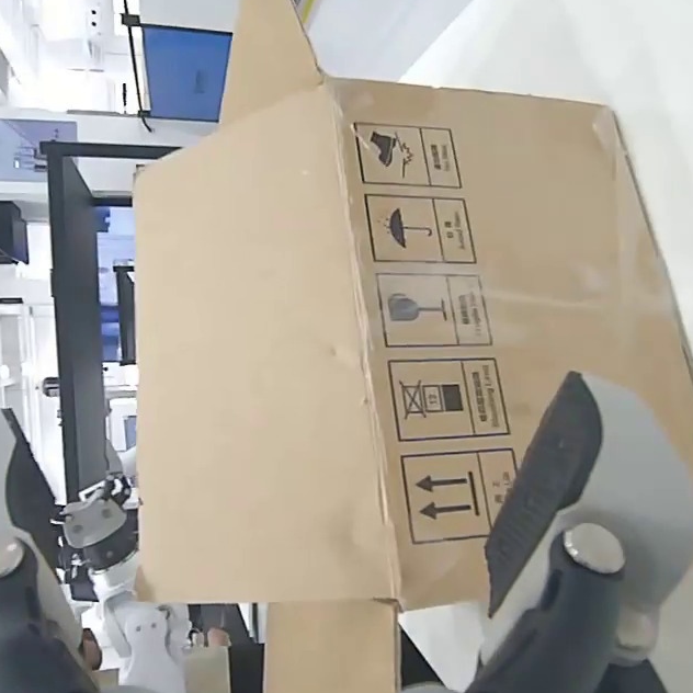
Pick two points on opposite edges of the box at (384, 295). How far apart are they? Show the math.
Real span: about 26.5 cm
Opposite edges: (141, 365), (646, 220)
Span in pixels = sqrt((646 - 141)^2 + (365 - 220)^2) = 525 px
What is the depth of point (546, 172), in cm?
26.1
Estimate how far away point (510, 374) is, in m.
0.23
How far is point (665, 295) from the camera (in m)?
0.26
